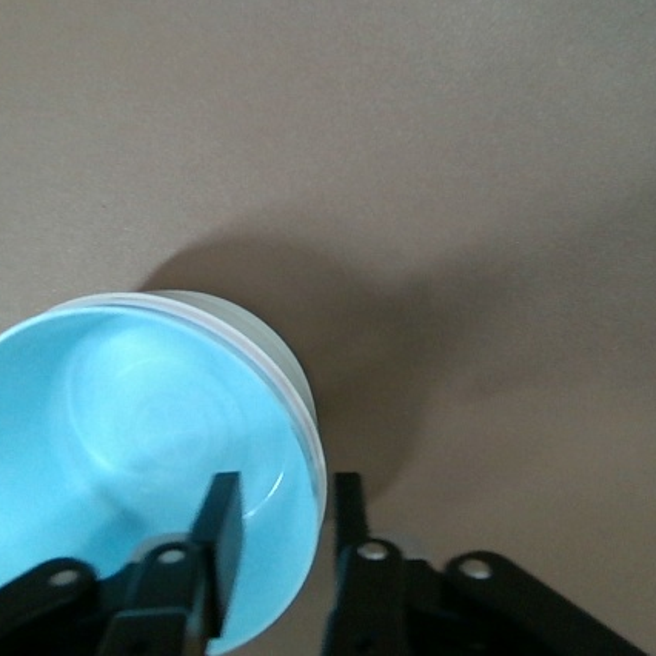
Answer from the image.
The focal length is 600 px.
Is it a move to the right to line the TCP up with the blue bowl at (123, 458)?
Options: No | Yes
No
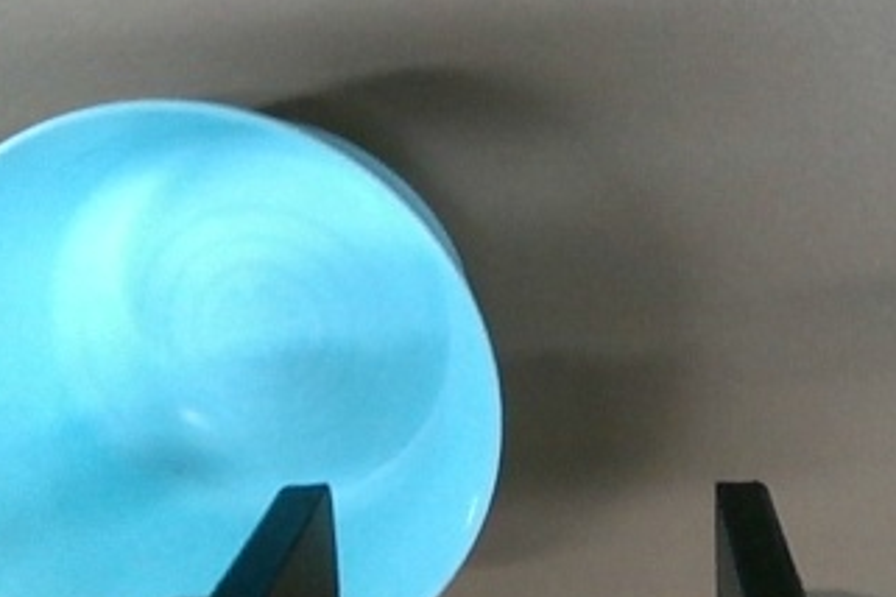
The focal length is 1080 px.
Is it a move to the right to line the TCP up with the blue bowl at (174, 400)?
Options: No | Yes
No
